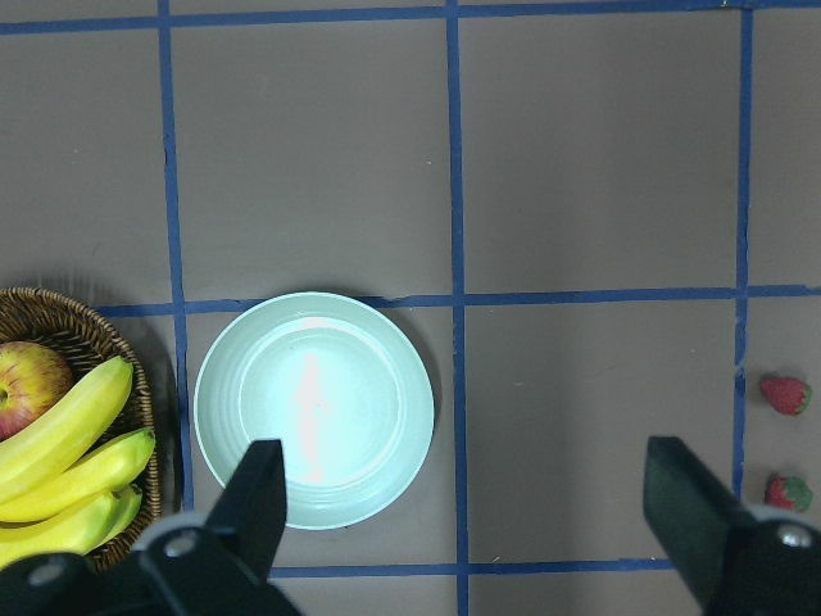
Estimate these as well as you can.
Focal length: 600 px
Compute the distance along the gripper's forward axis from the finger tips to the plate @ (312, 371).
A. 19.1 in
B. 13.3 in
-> B. 13.3 in
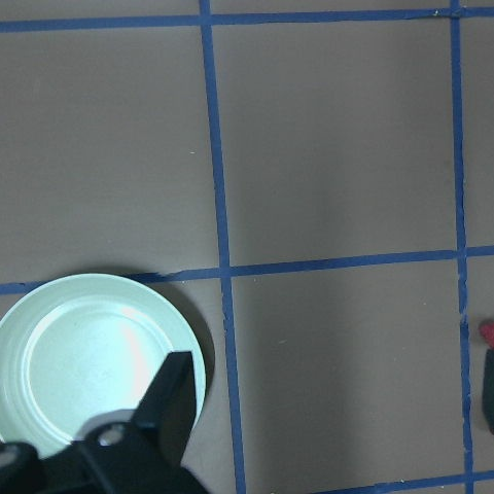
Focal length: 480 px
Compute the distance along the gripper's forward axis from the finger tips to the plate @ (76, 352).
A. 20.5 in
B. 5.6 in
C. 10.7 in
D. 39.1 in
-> C. 10.7 in
